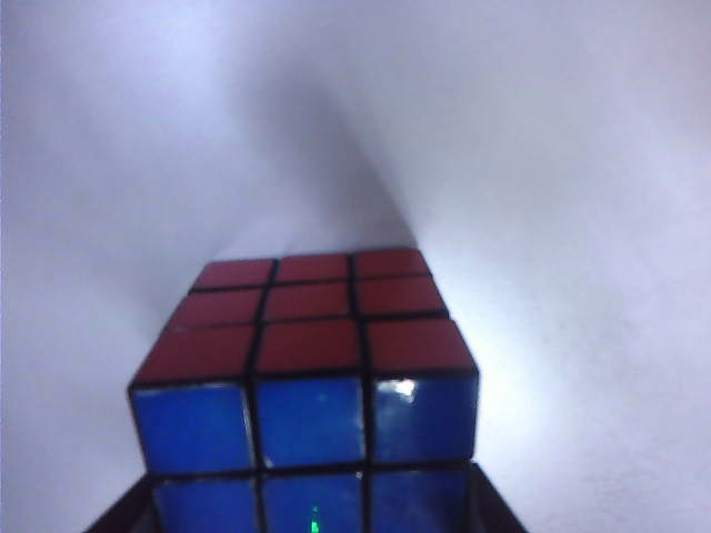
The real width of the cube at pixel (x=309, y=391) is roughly 1.8 centimetres.
